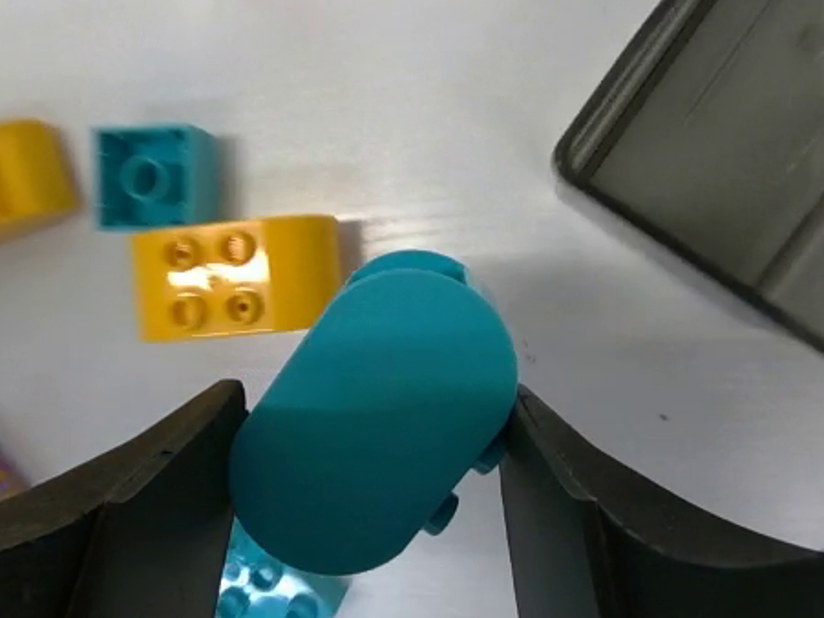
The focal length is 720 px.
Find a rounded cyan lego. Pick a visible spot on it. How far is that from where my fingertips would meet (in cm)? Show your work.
Where the fingertips would meet: pixel (369, 401), depth ≈ 14.9 cm
Rounded cyan lego: pixel (386, 388), depth ≈ 13.1 cm
Ahead = object depth - fingertip depth = 13.1 - 14.9 = -1.8 cm
Right of the fingertips ≈ 0.4 cm
Down from the fingertips ≈ -0.5 cm
Total distance = sqrt(ahead^2 + right^2 + down^2) = sqrt((-1.8)^2 + 0.4^2 + (-0.5)^2) = 1.9 cm
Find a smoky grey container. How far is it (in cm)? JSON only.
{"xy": [793, 105], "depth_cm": 20.5}
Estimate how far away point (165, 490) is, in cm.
9.8
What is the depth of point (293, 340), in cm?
23.2
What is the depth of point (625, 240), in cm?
21.5
